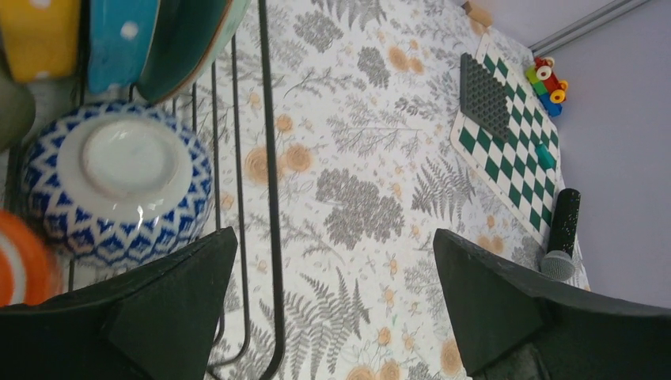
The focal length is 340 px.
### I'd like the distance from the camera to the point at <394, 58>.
49.4 centimetres

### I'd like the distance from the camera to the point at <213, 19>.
16.6 centimetres

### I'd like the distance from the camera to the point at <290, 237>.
32.9 centimetres

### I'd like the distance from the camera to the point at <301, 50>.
39.2 centimetres

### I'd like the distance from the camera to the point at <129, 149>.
19.4 centimetres

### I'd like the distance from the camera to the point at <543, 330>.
7.0 centimetres

